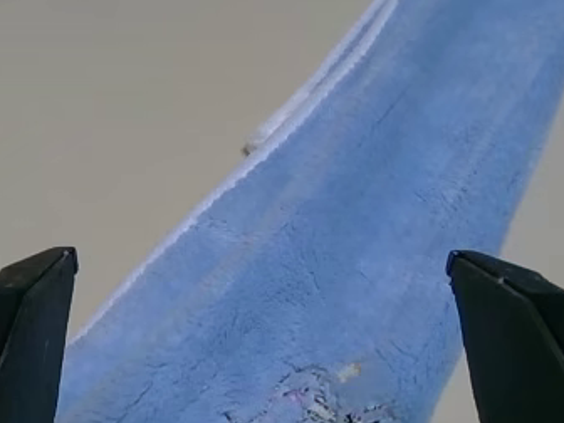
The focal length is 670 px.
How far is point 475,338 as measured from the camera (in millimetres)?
113

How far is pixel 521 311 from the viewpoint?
0.328 feet

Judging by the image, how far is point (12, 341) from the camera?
0.081 m

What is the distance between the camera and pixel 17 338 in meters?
0.083

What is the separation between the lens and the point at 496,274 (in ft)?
0.363

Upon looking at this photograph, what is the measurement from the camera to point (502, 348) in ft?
0.341

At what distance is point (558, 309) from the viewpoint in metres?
0.098
